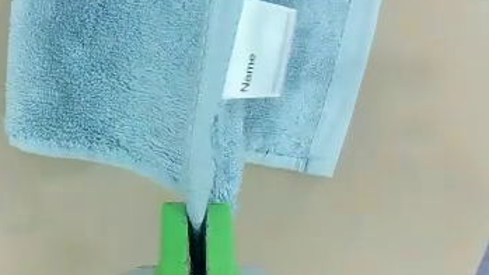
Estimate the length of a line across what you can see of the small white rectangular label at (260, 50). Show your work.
Actual size ~ 4.6 cm
Edge pixels: (250, 98), (271, 4)
Size in pixels = sqrt((271 - 250)**2 + (98 - 4)**2) = 96 px
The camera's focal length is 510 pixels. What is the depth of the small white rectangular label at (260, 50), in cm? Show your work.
Distance from the camera = focal length * actual size / size in pixels = 510 * 4.6 / 96 = 24.4 cm
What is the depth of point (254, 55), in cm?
23.1
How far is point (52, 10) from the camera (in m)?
0.214
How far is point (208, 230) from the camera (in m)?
0.131
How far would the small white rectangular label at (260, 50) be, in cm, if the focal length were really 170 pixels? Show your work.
Distance from the camera = focal length * actual size / size in pixels = 170 * 4.6 / 96 = 8.1 cm
